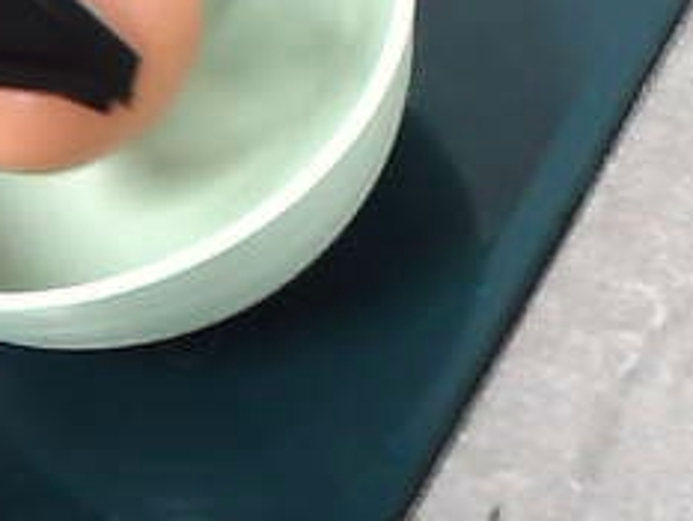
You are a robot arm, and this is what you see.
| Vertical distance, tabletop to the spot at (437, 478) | 0.0 cm |
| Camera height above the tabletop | 26.1 cm |
